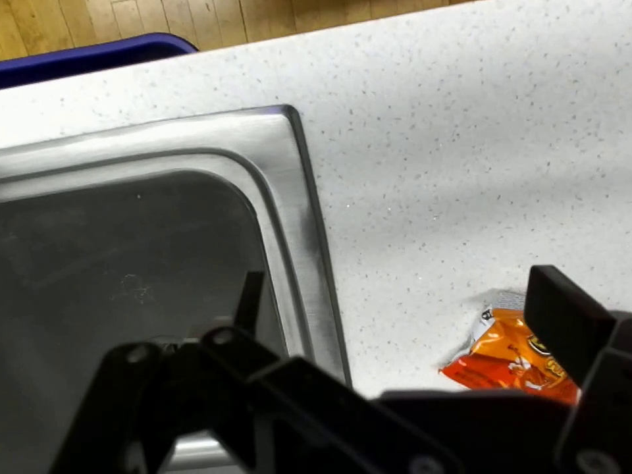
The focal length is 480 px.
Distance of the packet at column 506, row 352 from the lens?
0.38 meters.
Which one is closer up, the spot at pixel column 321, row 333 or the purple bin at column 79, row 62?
The spot at pixel column 321, row 333.
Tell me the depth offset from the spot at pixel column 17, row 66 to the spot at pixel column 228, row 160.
-0.41 meters.
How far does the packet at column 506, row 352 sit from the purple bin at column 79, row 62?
0.83 meters.
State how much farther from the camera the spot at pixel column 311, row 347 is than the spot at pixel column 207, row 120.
0.08 meters.
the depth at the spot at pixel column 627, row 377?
0.09 meters.
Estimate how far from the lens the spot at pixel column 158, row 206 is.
0.48 meters.
